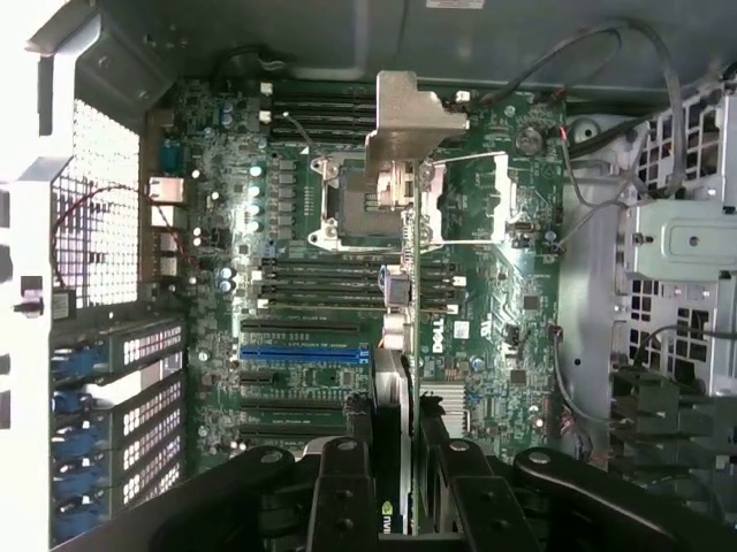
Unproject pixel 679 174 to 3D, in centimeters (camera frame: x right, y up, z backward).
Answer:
(19.3, 6.6, -27.7)

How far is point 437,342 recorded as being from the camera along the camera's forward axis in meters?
0.348

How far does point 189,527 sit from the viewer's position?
3.13 inches

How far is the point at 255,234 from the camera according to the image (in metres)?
0.344

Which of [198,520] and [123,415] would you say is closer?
[198,520]

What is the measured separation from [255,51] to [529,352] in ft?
0.962

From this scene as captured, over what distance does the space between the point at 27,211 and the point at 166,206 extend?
124mm

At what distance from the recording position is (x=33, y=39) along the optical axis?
198 mm

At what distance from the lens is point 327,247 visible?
1.129 feet

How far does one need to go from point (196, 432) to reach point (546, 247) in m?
0.305

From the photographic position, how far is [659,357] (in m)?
0.323

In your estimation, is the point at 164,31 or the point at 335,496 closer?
the point at 335,496

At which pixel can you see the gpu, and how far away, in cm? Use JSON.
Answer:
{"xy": [404, 125], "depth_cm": 11.7}

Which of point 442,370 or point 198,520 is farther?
point 442,370

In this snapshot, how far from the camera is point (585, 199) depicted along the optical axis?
1.177 feet

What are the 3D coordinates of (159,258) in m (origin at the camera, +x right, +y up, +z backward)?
(-0.151, 0.017, -0.328)

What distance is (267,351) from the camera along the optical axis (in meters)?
0.339

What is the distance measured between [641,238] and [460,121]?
0.208m
